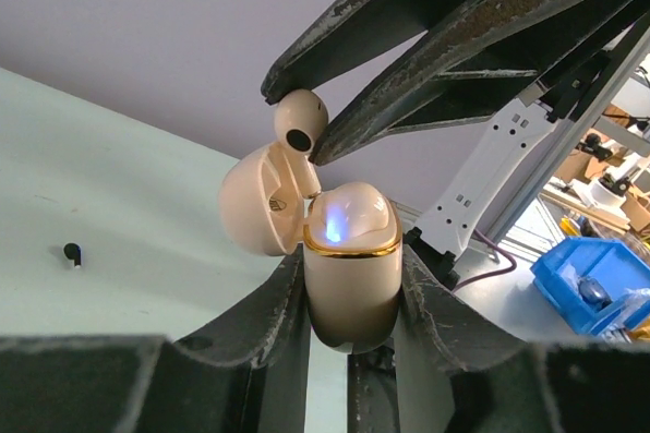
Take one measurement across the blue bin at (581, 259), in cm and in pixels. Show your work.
Physical span: about 22.3 cm
Edge pixels: (564, 241), (637, 326)
Apparent span = sqrt((637 - 564)^2 + (326 - 241)^2) = 112 px
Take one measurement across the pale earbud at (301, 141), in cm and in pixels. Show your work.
Physical span: about 2.6 cm
Edge pixels: (301, 89), (301, 191)
Apparent span = 191 - 89 = 102 px
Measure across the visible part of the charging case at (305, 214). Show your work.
Physical span: about 4.8 cm
Edge pixels: (252, 153), (395, 316)
Apparent span = sqrt((395 - 252)^2 + (316 - 153)^2) = 217 px
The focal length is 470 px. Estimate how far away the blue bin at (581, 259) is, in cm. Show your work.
Distance from the camera = focal length * physical span / apparent span = 470 * 22.3 / 112 = 93.6 cm
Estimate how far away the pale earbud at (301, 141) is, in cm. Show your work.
Distance from the camera = focal length * physical span / apparent span = 470 * 2.6 / 102 = 12.0 cm
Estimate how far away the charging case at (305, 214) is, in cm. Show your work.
Distance from the camera = focal length * physical span / apparent span = 470 * 4.8 / 217 = 10.4 cm
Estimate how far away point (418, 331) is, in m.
0.085
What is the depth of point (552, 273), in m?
0.860
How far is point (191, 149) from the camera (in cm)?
75.8
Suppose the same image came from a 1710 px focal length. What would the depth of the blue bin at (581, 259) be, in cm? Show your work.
Distance from the camera = focal length * physical span / apparent span = 1710 * 22.3 / 112 = 340.5 cm
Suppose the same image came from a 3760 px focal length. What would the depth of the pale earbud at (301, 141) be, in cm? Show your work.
Distance from the camera = focal length * physical span / apparent span = 3760 * 2.6 / 102 = 95.8 cm
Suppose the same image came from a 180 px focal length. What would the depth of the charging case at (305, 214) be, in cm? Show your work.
Distance from the camera = focal length * physical span / apparent span = 180 * 4.8 / 217 = 4.0 cm
